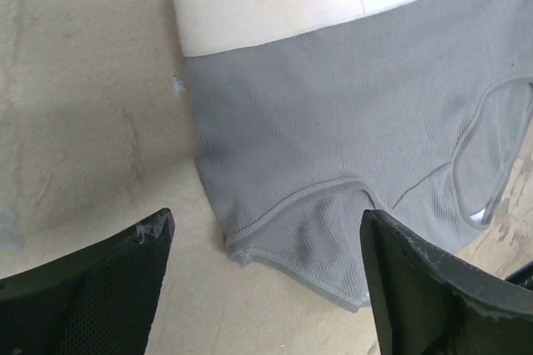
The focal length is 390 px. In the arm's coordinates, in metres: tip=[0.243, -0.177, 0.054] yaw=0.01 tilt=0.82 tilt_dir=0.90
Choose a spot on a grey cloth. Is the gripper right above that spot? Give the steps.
Grey cloth: at (365, 114)
Going straight down, the gripper lands at: (221, 184)
Offset right in the image ≈ 0.091 m
Offset up in the image ≈ 0.027 m
Image right, in the arm's axes = (cos(yaw), sin(yaw)) = (cos(0.01), sin(0.01)) = (1.000, 0.010)
Image up, in the arm's axes = (-sin(yaw), cos(yaw)) = (-0.010, 1.000)
Move = offset right * image right + offset up * image up = 0.091 * (1.000, 0.010) + 0.027 * (-0.010, 1.000) = (0.091, 0.028) m
Target = tip + move = (0.243, -0.177) + (0.091, 0.028) = (0.334, -0.149) m
Length of the move = sqrt(0.091^2 + 0.028^2) = 0.095 m
Lined up (within 0.02 m)? 0.095 >= 0.02, so no
